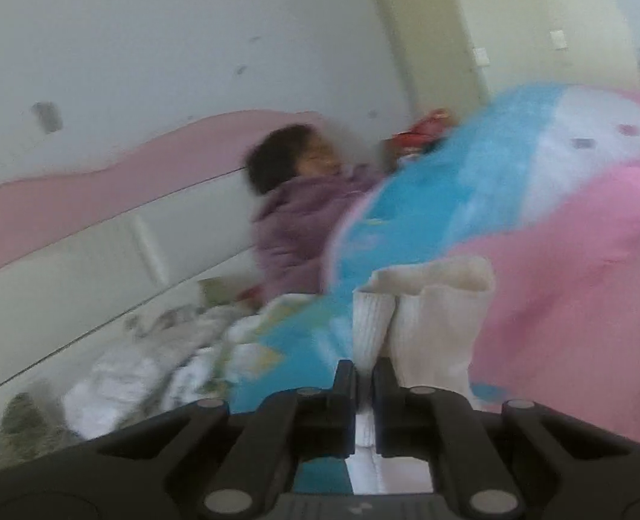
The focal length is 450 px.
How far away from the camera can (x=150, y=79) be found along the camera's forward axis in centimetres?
102.4

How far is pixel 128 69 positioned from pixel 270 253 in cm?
59.2

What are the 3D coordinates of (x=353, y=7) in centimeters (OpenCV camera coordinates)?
(11.7, -104.9, 165.8)

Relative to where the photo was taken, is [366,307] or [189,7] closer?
[366,307]

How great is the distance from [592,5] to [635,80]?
0.34m

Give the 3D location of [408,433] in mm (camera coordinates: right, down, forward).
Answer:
(18, 36, 88)

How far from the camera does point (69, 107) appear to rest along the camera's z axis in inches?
34.09

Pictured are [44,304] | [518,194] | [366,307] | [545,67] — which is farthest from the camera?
[545,67]

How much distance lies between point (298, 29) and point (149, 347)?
3.926 ft

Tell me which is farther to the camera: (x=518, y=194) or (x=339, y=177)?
(x=339, y=177)

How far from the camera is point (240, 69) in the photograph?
4.067 ft

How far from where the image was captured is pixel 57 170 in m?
0.84

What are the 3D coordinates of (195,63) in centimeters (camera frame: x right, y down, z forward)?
(-35.3, -53.8, 112.7)

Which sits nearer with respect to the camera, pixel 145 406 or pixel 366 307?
pixel 366 307

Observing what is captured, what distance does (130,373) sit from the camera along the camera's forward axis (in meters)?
0.68

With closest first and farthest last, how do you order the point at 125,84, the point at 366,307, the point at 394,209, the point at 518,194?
1. the point at 366,307
2. the point at 518,194
3. the point at 394,209
4. the point at 125,84

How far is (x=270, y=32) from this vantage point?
133.3 centimetres

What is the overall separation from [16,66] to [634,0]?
2.25 metres

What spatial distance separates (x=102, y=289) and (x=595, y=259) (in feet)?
2.85

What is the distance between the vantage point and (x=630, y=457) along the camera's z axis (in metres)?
0.05

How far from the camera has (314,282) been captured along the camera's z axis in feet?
2.80

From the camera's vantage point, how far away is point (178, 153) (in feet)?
3.47

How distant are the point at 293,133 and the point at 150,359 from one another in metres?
0.66
